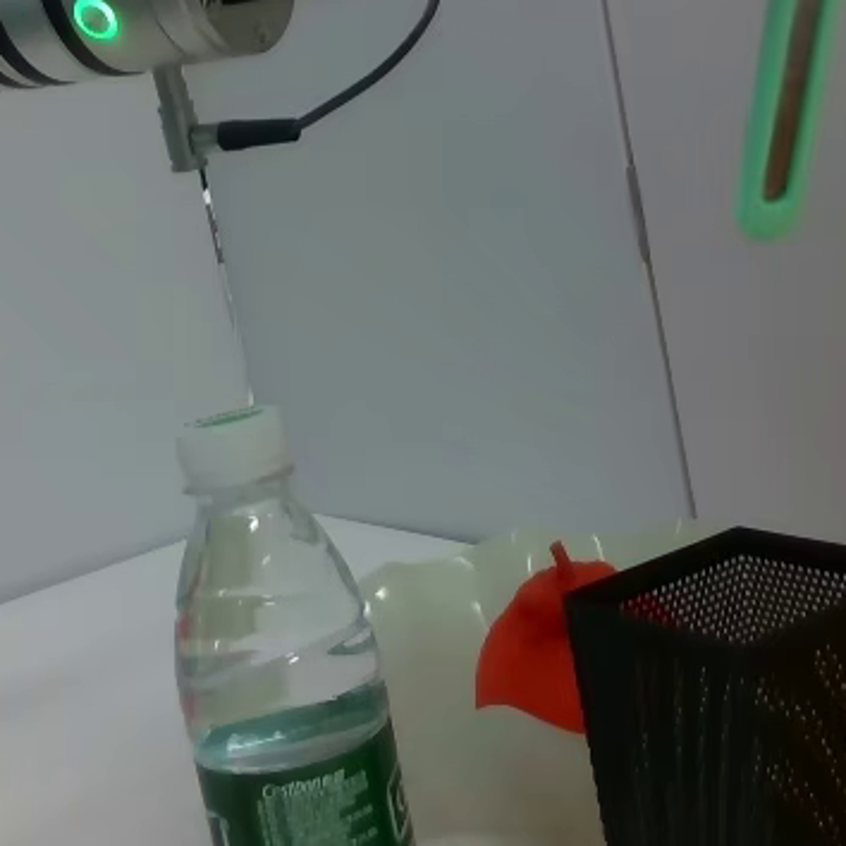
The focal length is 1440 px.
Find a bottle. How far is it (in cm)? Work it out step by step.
Pixel: (280, 687)
Opposite edges: (180, 681), (374, 644)
Apparent span = √((374 - 180)² + (681 - 644)²) = 197 px
Actual span ≈ 5.7 cm
Distance = focal length · actual span / apparent span = 1440 · 5.7 / 197 = 41.7 cm
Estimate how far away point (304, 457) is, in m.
1.012
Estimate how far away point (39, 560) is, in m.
0.971
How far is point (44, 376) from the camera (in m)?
0.971
